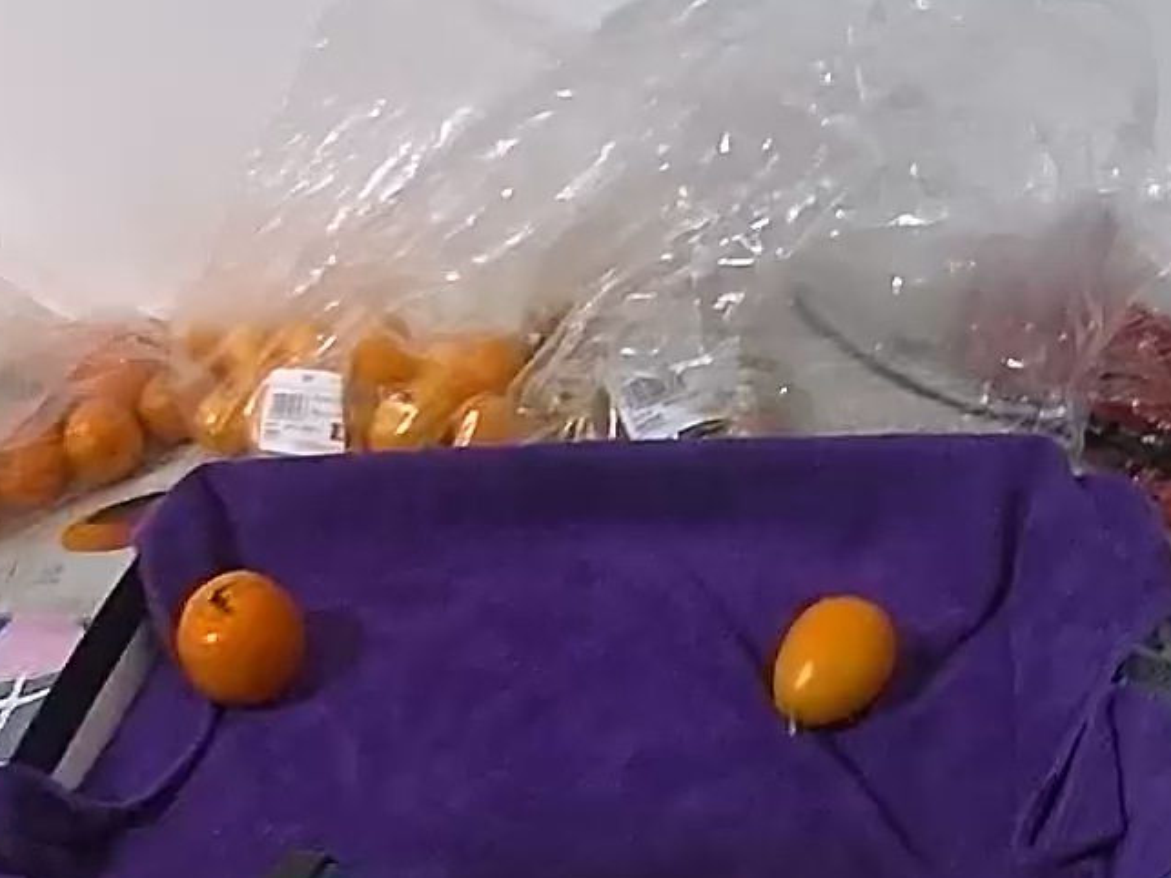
Which way in the image should the oval kumquat be dragged so it ends up nearer the round orange located at (243,638), left or right?
Left
If the oval kumquat must leave the photo by the nearest side, which way does it travel, left or right?
Right
If the hand sits mid-frame, which side of it, left or right, has more room to spare because of the round orange located at (243,638)?
Right
